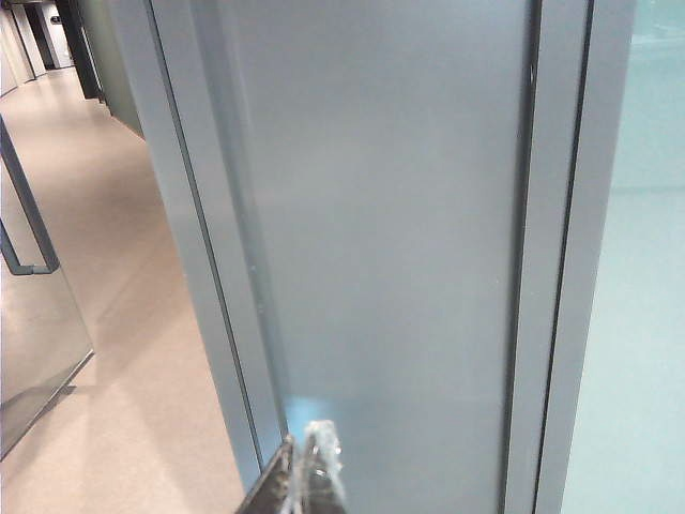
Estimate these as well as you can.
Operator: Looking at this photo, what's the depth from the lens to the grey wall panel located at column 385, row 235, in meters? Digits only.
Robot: 0.354
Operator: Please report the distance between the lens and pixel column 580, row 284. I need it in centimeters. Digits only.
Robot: 34.8
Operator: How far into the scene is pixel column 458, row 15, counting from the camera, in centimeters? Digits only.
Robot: 29.1
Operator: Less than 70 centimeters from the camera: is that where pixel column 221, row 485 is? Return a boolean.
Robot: false
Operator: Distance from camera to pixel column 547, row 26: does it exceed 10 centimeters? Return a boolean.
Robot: true
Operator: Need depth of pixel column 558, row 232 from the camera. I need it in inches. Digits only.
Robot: 13.1
